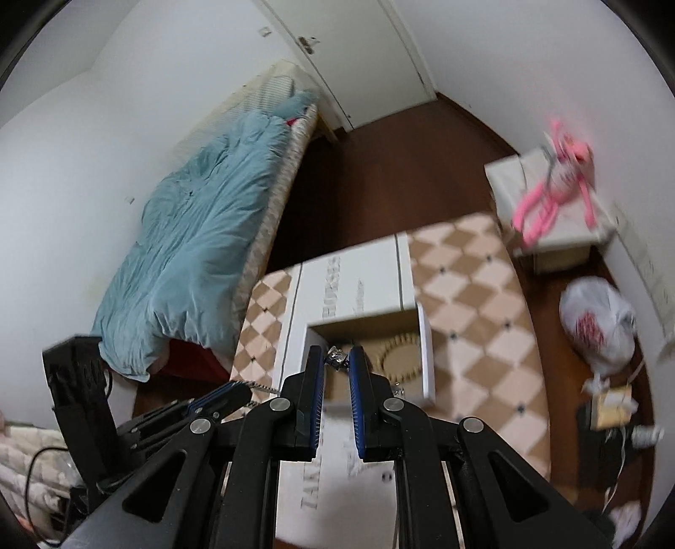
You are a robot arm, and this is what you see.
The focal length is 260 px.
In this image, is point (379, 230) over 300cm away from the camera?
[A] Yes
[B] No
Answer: [B] No
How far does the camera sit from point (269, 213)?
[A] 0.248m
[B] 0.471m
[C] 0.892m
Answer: [C] 0.892m
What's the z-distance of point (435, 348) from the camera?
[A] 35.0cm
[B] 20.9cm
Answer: [A] 35.0cm
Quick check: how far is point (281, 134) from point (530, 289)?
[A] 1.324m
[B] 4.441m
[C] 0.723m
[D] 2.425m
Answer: [A] 1.324m
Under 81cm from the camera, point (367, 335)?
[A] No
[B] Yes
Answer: [B] Yes
